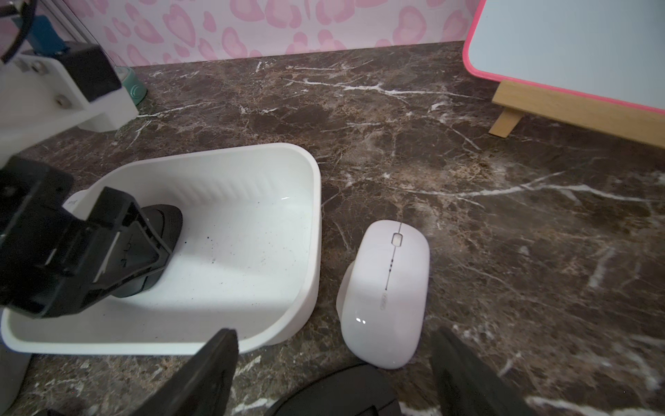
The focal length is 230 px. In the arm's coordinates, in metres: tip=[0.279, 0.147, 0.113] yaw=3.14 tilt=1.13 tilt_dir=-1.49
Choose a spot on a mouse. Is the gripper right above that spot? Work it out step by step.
Mouse: at (382, 295)
Going straight down, the gripper lands at: (351, 365)
Error right in the image ≈ 0.025 m
Error up in the image ≈ 0.038 m
Image right, in the arm's axes = (cos(yaw), sin(yaw)) = (cos(3.14), sin(3.14)) = (-1.000, 0.002)
Image up, in the arm's axes = (-sin(yaw), cos(yaw)) = (-0.002, -1.000)
Move = error right × image right + error up × image up = 0.025 × (-1.000, 0.002) + 0.038 × (-0.002, -1.000) = (-0.025, -0.038) m
Target = tip + move = (0.279, 0.147) + (-0.025, -0.038) = (0.254, 0.109) m
Length of the move = √((-0.025)² + (-0.038)²) = 0.045 m
Lined up (within 0.02 m)? 0.045 ≥ 0.02, so no
